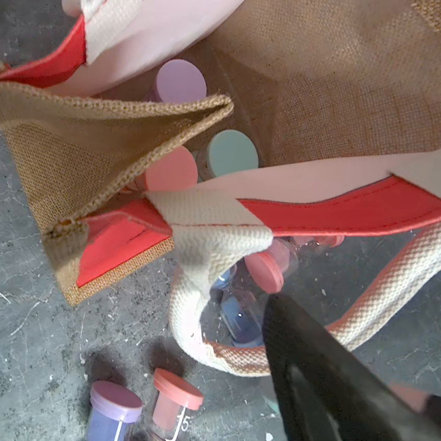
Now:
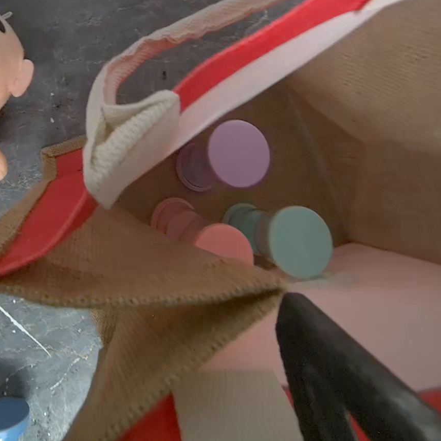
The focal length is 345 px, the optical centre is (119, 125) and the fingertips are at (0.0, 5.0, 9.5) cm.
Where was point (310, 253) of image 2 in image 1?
[242, 162]
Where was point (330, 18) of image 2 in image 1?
out of view
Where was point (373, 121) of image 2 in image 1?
[283, 61]
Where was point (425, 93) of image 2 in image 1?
[318, 24]
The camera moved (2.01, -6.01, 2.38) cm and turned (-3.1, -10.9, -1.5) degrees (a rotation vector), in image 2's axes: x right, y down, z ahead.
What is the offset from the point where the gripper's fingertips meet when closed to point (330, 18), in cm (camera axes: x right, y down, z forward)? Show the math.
Same point in image 1: out of view, so can't triangulate
Depth by eye ≈ 12.5 cm
Right of the camera ≈ 7.7 cm
Down from the camera ≈ -3.6 cm
Offset = (right, down, depth) - fingertips = (7.7, -3.6, 12.5) - (0.0, 5.0, 9.5) = (7.7, -8.6, 3.0) cm
Between the fingers? no
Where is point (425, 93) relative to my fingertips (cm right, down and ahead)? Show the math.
Same point in image 1: (318, 24)
Lens distortion: small, but non-square pixels can throw off triangulation
Depth by eye ≈ 19.9 cm
Right of the camera ≈ 17.7 cm
Down from the camera ≈ -1.7 cm
Offset = (right, down, depth) - fingertips = (17.7, -1.7, 19.9) - (0.0, 5.0, 9.5) = (17.7, -6.7, 10.4) cm
Between the fingers? no
